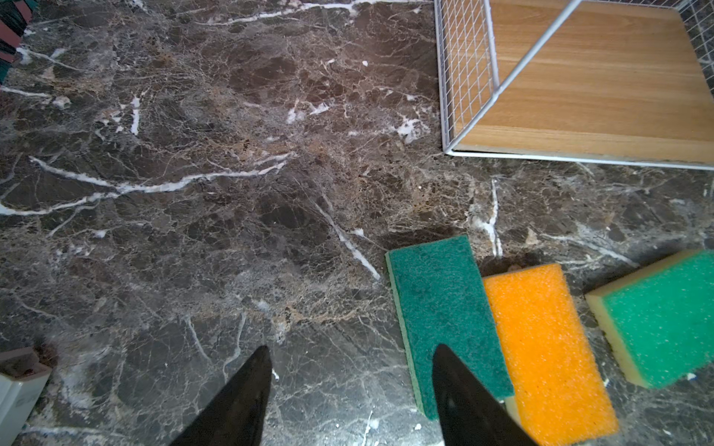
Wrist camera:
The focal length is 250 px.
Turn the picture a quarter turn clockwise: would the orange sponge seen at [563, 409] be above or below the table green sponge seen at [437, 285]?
below
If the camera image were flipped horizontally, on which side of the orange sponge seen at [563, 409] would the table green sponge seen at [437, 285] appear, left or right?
right
